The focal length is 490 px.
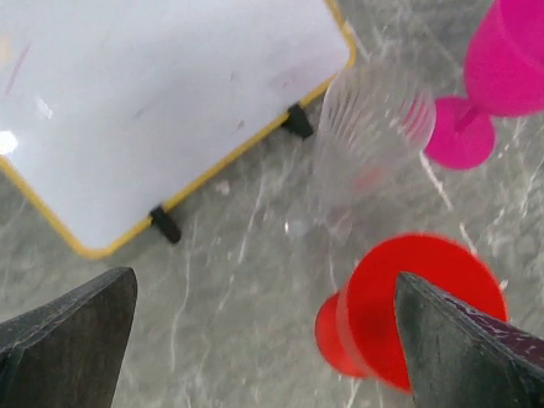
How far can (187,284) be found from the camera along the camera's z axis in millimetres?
409

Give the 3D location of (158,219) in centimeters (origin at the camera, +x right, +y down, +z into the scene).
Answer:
(-9.0, 1.2, 38.3)

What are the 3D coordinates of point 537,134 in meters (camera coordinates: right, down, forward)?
(0.251, -0.066, 0.460)

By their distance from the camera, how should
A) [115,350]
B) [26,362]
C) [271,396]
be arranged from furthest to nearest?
[271,396], [115,350], [26,362]

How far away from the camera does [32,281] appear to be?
0.41 meters

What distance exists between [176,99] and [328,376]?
25.6 cm

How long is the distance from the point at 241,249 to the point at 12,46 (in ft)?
0.76

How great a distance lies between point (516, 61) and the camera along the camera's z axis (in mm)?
298

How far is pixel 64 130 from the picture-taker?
36.0cm

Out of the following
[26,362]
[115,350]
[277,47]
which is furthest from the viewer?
[277,47]

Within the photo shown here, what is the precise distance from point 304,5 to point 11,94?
0.803ft

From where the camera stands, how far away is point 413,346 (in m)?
0.13

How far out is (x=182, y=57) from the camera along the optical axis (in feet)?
1.27

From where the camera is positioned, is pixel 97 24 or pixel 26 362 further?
pixel 97 24

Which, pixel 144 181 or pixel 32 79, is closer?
pixel 32 79

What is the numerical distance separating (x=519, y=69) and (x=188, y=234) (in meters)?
0.28

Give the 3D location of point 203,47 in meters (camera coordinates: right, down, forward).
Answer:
(-0.055, -0.125, 0.392)

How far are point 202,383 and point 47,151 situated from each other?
217mm

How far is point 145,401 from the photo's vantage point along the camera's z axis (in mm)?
380

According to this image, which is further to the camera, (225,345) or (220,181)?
(220,181)

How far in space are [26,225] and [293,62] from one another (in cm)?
27.2

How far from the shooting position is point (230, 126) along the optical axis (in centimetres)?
41.0

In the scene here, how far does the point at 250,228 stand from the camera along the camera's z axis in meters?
0.42
